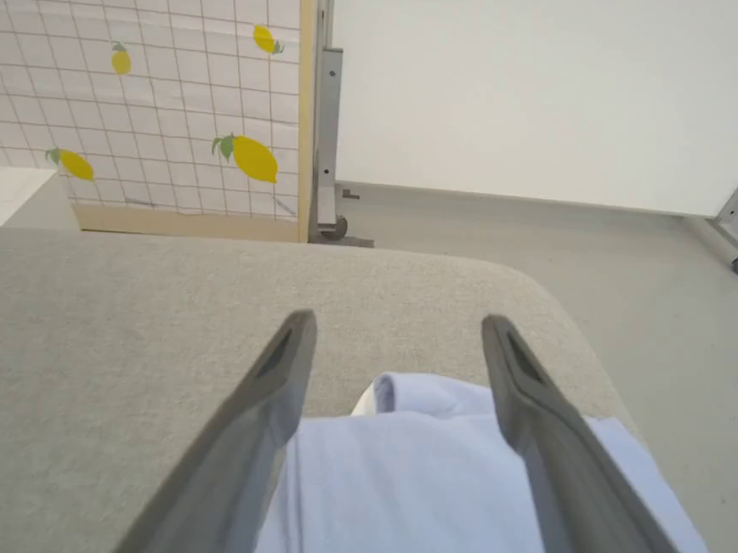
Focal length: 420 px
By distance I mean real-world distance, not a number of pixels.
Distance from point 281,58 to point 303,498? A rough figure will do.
690 millimeters.

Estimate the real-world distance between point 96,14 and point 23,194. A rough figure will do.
331 millimeters.

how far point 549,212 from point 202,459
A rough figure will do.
1243 millimeters.

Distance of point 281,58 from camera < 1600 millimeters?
Yes.

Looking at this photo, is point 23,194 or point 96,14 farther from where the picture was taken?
Point 23,194.

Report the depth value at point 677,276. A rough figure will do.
1002 millimeters.

